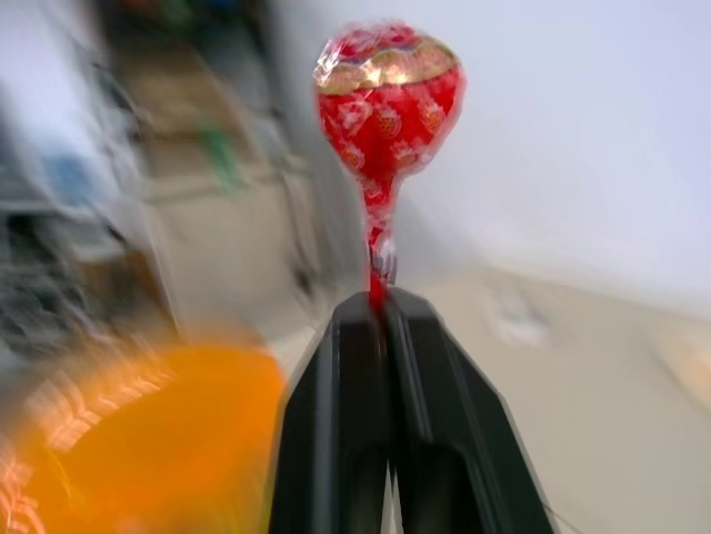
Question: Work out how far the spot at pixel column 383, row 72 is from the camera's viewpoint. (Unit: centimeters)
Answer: 9.3 cm

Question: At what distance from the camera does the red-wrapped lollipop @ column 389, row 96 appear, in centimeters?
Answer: 9.2 cm

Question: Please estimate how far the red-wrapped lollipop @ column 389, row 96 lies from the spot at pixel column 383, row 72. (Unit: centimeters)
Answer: 0.6 cm

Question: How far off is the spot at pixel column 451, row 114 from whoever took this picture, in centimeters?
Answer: 10.0 cm

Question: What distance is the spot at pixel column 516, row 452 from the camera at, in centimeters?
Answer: 6.1 cm

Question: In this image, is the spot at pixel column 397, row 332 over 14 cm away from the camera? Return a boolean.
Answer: false

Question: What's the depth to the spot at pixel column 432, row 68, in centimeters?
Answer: 9.6 cm

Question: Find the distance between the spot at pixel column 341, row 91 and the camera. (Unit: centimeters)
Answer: 9.6 cm

